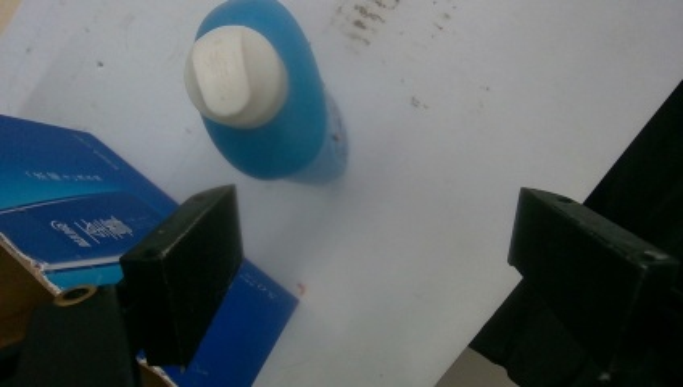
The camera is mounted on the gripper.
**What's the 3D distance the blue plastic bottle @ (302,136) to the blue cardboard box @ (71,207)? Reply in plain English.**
The blue cardboard box @ (71,207) lies at a distance from the blue plastic bottle @ (302,136) of about 15.8 cm.

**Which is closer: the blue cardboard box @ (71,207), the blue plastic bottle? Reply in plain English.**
The nearer to the camera, of the blue cardboard box @ (71,207) and the blue plastic bottle, is the blue plastic bottle.

